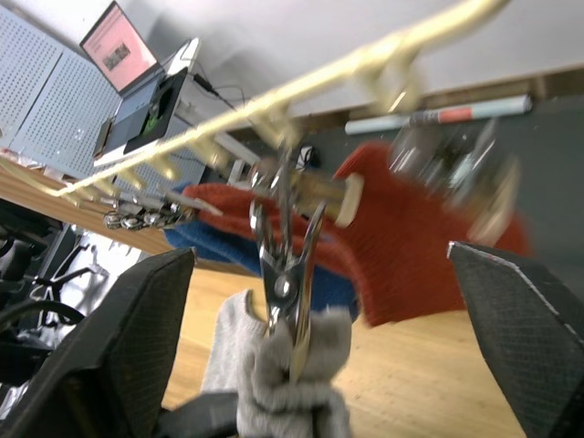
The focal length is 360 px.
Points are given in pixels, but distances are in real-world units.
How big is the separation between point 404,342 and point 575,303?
0.845ft

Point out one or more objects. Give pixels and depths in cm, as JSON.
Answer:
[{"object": "small metal clip", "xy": [288, 278], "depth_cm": 11.4}]

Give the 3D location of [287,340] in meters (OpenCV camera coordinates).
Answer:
(-0.001, 0.034, 0.097)

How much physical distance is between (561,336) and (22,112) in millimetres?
1762

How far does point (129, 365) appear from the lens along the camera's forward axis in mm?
64

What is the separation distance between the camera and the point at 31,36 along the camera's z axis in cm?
135.6

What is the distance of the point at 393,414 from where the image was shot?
11.46 inches

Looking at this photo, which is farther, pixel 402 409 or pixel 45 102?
pixel 45 102

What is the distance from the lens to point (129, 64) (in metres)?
1.203

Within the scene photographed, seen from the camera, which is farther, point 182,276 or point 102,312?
point 182,276

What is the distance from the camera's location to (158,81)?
112.9 centimetres

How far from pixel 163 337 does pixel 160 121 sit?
3.378ft

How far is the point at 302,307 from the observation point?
0.354 ft

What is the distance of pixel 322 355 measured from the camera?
106 mm

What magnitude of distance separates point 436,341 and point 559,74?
935mm

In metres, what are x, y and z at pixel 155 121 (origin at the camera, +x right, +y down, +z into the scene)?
(-0.396, -0.275, 1.032)

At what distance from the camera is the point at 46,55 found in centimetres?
139.7

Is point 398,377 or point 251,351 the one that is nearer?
point 251,351
